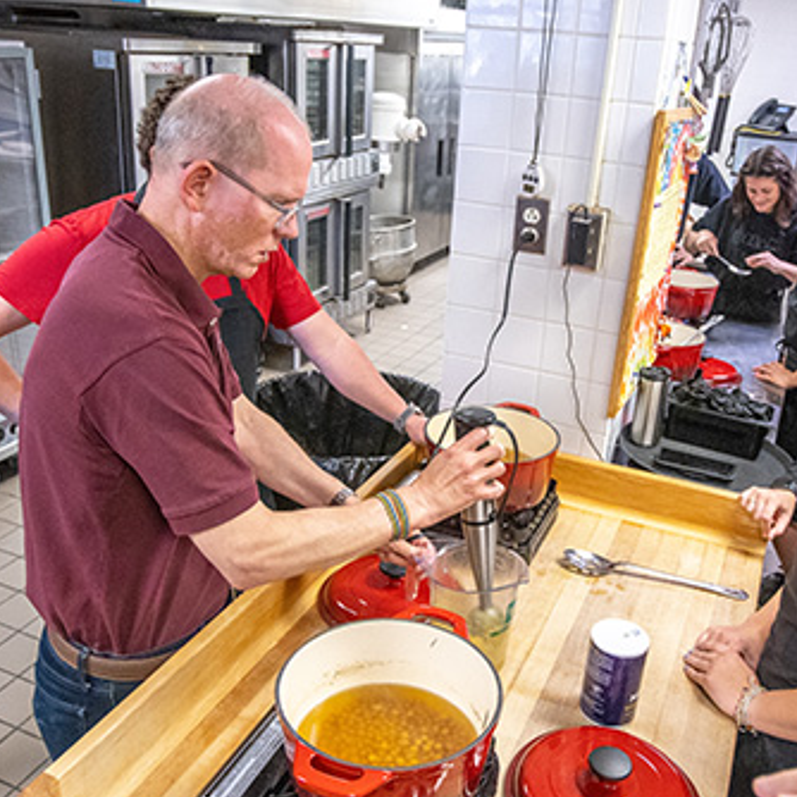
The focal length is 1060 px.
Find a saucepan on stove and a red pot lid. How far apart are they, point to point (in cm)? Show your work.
Saucepan on stove: at (387, 724), depth ≈ 126.0 cm
Red pot lid: at (604, 788), depth ≈ 123.1 cm
Gap across the image ≈ 26.2 cm
Depth gap = 126.0 - 123.1 = 2.9 cm
Total distance = √(gap across the image² + depth gap²) = √(26.2² + 2.9²) = 26.4 cm
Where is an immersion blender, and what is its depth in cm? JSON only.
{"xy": [478, 511], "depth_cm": 147.6}
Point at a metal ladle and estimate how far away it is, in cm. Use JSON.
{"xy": [640, 571], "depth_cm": 172.6}
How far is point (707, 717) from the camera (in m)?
1.43
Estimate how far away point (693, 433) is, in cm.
257.7
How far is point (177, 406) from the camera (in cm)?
128.6
